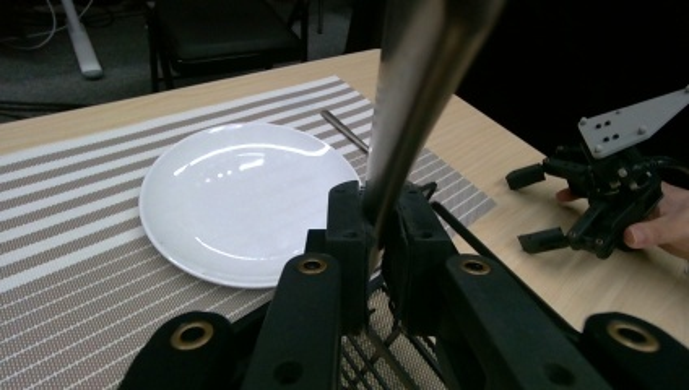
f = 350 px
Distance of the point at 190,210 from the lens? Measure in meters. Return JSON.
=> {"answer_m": 0.313}
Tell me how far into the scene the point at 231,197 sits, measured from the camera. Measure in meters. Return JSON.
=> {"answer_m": 0.332}
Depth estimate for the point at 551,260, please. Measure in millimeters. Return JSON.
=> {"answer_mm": 357}
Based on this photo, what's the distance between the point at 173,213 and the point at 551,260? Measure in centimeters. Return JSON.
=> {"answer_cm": 36.7}
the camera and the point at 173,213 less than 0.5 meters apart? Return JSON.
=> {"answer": true}
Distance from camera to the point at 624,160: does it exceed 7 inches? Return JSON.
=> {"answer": true}
